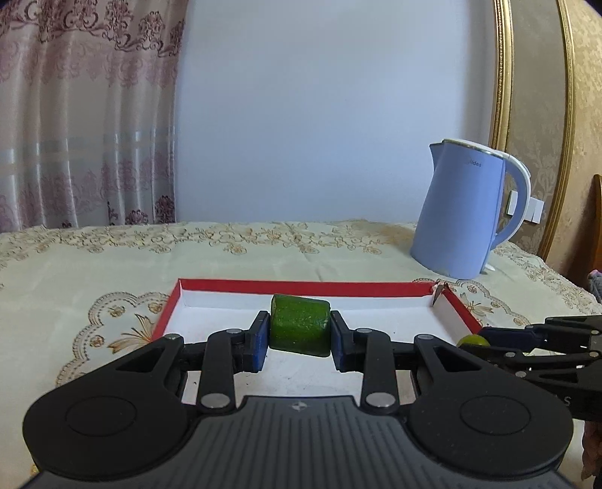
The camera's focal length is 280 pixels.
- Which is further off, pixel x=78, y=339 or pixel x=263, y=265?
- Pixel x=263, y=265
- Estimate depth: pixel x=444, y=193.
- 42.3 cm
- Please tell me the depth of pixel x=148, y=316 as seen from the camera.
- 27.0 cm
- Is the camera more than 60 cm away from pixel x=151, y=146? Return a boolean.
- True
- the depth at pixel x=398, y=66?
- 80.8 cm
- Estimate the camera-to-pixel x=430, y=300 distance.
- 33.6 cm
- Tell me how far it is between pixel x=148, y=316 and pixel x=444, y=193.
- 46.9 cm
